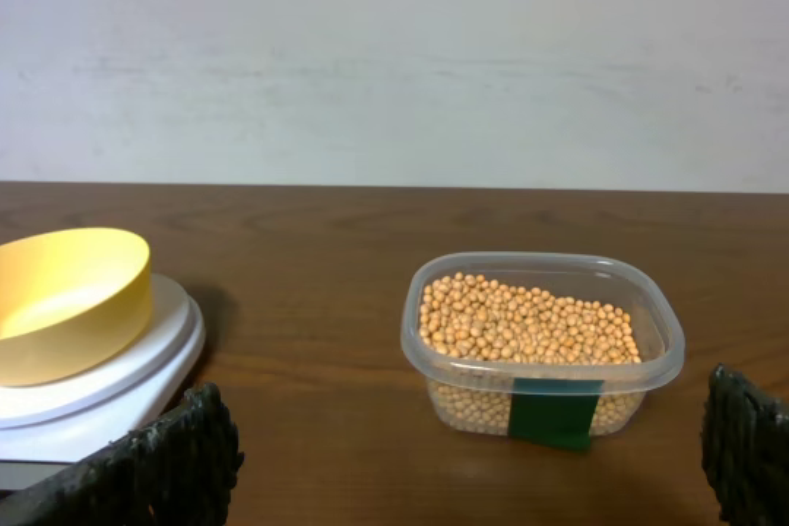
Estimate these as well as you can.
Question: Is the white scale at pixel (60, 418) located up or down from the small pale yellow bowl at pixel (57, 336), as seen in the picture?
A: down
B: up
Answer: A

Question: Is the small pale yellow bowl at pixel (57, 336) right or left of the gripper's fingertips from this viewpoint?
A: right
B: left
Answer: B

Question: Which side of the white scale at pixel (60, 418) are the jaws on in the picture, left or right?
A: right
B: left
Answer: A

